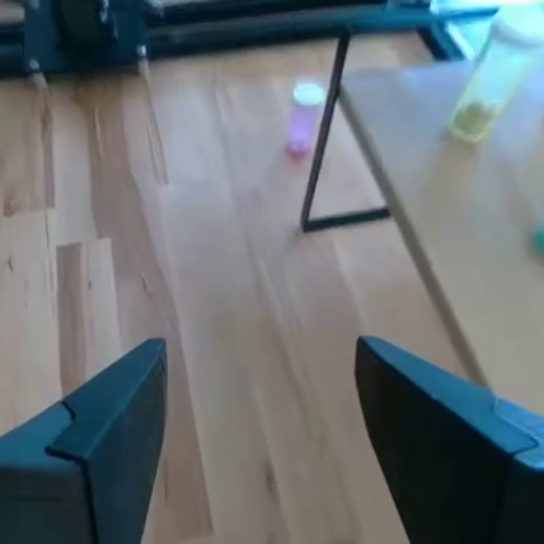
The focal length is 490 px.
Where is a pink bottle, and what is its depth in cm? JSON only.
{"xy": [309, 91], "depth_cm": 40.5}
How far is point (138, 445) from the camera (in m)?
0.08
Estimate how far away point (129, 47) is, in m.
0.49
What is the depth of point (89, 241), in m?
0.40
